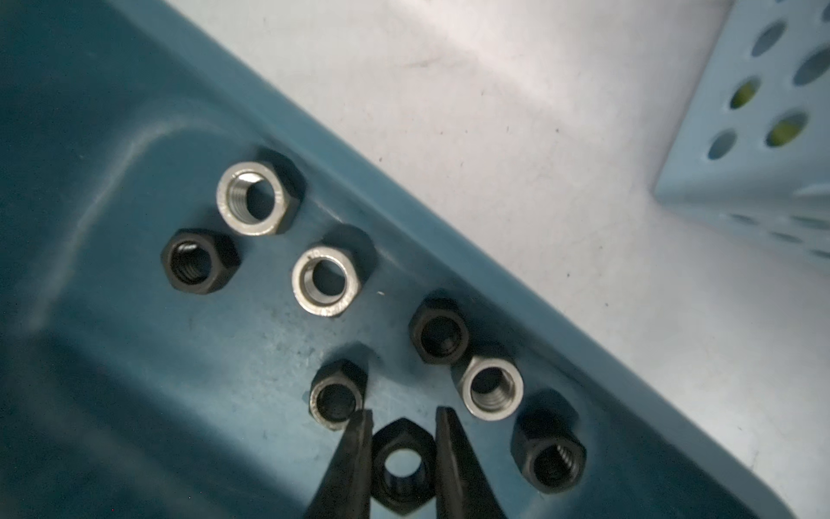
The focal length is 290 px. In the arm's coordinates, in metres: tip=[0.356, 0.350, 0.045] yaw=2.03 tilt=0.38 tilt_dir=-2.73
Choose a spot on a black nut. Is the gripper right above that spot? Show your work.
Black nut: at (200, 258)
Where the gripper would land: (406, 426)
Gap right in the picture ≈ -0.078 m
Gap up in the picture ≈ 0.050 m
Picture right, in the arm's axes = (cos(yaw), sin(yaw)) = (cos(2.03), sin(2.03)) = (-0.443, 0.896)
Picture up, in the arm's axes = (-sin(yaw), cos(yaw)) = (-0.896, -0.443)
Move = gap right * picture right + gap up * picture up = -0.078 * (-0.443, 0.896) + 0.050 * (-0.896, -0.443) = (-0.010, -0.092) m
Goal = tip + move = (0.356, 0.350) + (-0.010, -0.092) = (0.346, 0.258) m
Length of the move = sqrt((-0.010)^2 + (-0.092)^2) = 0.093 m
Lined up (within 0.02 m)? 0.093 >= 0.02, so no
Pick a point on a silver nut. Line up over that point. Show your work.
Silver nut: at (243, 174)
Where the gripper would land: (406, 426)
Gap right in the picture ≈ -0.055 m
Gap up in the picture ≈ 0.078 m
Picture right, in the arm's axes = (cos(yaw), sin(yaw)) = (cos(2.03), sin(2.03)) = (-0.443, 0.896)
Picture up, in the arm's axes = (-sin(yaw), cos(yaw)) = (-0.896, -0.443)
Move = gap right * picture right + gap up * picture up = -0.055 * (-0.443, 0.896) + 0.078 * (-0.896, -0.443) = (-0.046, -0.084) m
Goal = tip + move = (0.356, 0.350) + (-0.046, -0.084) = (0.310, 0.266) m
Length of the move = sqrt((-0.046)^2 + (-0.084)^2) = 0.096 m
Lined up before moving (within 0.02 m)? 0.096 >= 0.02, so no
